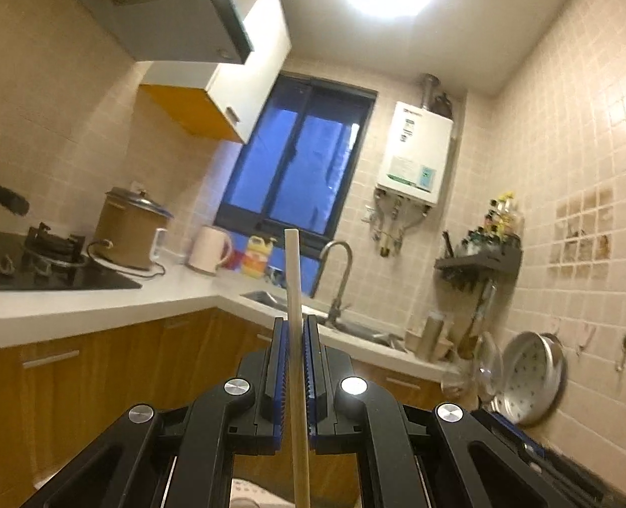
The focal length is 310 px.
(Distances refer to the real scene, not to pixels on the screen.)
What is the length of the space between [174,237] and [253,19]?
113.9 centimetres

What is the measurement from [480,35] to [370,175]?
103.2 centimetres

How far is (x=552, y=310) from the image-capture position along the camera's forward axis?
679mm

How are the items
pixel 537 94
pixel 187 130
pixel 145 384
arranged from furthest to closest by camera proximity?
pixel 187 130
pixel 537 94
pixel 145 384

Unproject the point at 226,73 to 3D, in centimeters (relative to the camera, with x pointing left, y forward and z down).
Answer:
(33.7, 103.7, -71.8)

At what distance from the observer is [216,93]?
1.037 m

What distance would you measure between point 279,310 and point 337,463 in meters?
0.693

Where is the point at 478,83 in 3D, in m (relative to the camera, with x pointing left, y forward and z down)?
(-1.012, 1.453, -1.019)

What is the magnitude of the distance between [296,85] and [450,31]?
42.19 inches

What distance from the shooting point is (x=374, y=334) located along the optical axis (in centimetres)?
142.3

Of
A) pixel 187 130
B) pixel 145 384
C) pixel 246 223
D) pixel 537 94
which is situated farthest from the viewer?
pixel 246 223

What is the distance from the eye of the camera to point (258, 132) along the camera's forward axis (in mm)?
1861

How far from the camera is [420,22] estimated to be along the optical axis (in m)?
1.181

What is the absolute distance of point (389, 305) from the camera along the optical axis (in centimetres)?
162.2

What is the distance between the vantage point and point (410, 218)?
1611 millimetres

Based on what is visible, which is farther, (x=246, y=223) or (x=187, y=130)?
(x=246, y=223)

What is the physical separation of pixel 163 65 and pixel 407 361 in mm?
1510

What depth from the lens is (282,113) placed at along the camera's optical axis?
1.851 m

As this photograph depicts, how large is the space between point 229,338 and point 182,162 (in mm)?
990

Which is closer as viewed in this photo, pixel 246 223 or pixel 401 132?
pixel 401 132

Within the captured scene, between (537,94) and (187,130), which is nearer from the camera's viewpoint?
(537,94)

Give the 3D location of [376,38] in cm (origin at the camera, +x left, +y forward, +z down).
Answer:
(-37.8, 142.1, -122.8)

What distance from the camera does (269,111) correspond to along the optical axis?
6.119 ft
